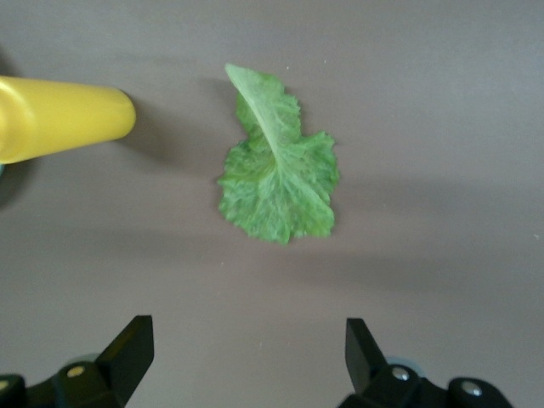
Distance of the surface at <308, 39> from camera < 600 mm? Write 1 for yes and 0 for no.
1
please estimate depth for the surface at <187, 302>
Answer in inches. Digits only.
14.3
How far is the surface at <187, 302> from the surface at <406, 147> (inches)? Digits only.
11.0
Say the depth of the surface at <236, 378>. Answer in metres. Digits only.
0.392
